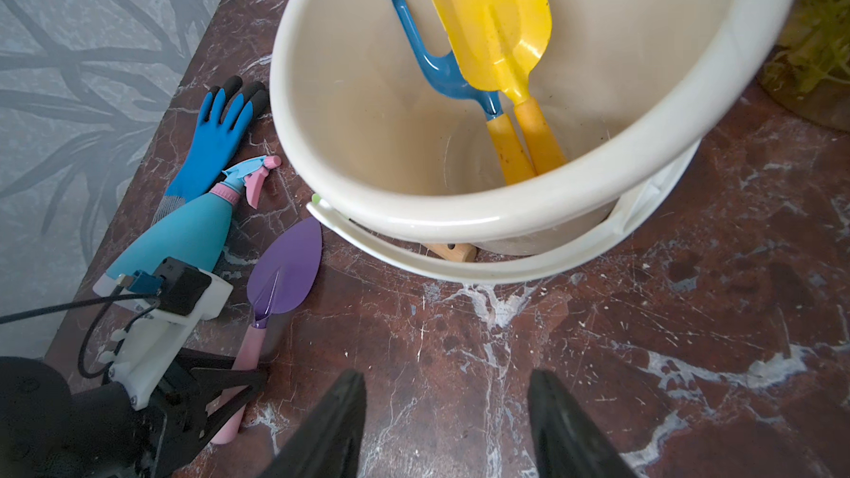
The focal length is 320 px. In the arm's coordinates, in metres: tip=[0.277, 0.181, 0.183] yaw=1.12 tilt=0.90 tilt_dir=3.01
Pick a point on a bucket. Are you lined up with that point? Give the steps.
Bucket: pixel (377, 125)
Going straight down, the gripper lands at: (530, 355)
Error right in the image ≈ -0.077 m
Error up in the image ≈ 0.141 m
Image right, in the arm's axes = (cos(yaw), sin(yaw)) = (cos(1.12), sin(1.12)) = (0.436, 0.900)
Image up, in the arm's axes = (-sin(yaw), cos(yaw)) = (-0.900, 0.436)
Move = error right × image right + error up × image up = -0.077 × (0.436, 0.900) + 0.141 × (-0.900, 0.436) = (-0.160, -0.008) m
Target = tip + move = (0.277, 0.181) + (-0.160, -0.008) = (0.117, 0.173) m
Distance to move = √((-0.160)² + (-0.008)²) = 0.160 m
Lined up (within 0.02 m)? 0.160 ≥ 0.02, so no
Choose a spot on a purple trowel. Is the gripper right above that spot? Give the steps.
Purple trowel: pixel (282, 275)
Going straight down, the gripper lands at: (530, 355)
Error right in the image ≈ -0.241 m
Error up in the image ≈ 0.064 m
Image right, in the arm's axes = (cos(yaw), sin(yaw)) = (cos(1.12), sin(1.12)) = (0.436, 0.900)
Image up, in the arm's axes = (-sin(yaw), cos(yaw)) = (-0.900, 0.436)
Move = error right × image right + error up × image up = -0.241 × (0.436, 0.900) + 0.064 × (-0.900, 0.436) = (-0.163, -0.189) m
Target = tip + move = (0.277, 0.181) + (-0.163, -0.189) = (0.114, -0.008) m
Distance to move = √((-0.163)² + (-0.189)²) = 0.250 m
Lined up (within 0.02 m)? 0.250 ≥ 0.02, so no
